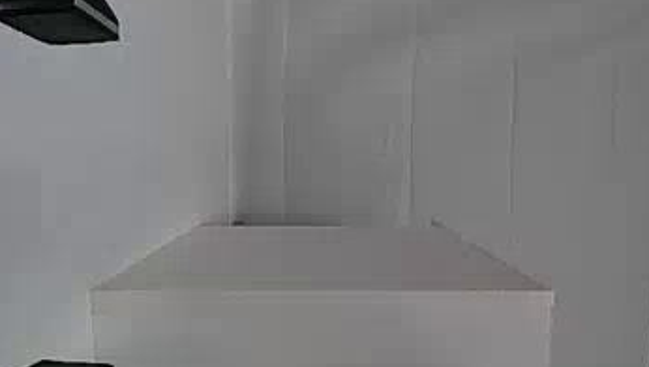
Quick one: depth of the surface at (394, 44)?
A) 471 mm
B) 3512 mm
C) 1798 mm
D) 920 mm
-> D
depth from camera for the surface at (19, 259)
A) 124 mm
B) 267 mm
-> B
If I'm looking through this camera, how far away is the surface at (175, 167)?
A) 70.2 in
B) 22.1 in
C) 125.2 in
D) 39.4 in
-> B
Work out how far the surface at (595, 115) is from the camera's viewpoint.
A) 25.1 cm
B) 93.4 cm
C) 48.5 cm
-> B
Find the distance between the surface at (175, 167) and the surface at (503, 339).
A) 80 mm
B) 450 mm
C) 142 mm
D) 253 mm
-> B
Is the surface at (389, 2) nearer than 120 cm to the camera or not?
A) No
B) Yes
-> B
